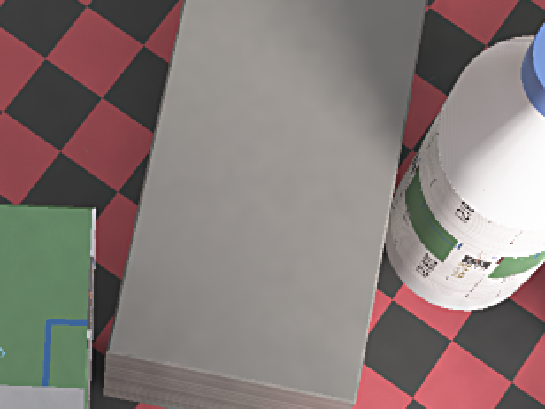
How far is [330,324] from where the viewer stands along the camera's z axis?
54.4cm

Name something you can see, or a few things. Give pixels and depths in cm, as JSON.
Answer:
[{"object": "bottle", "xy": [515, 158], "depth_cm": 49.9}]

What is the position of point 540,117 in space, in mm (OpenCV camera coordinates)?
(73, -23, 486)

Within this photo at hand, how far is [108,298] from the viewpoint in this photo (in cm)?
61.0

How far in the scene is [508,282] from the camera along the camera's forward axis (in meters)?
0.59

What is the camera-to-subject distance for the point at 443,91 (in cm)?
64.5

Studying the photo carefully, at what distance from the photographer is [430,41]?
651 mm

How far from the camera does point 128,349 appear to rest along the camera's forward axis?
536 millimetres

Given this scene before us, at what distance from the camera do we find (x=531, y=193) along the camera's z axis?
506 millimetres

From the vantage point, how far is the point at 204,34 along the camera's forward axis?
1.865ft
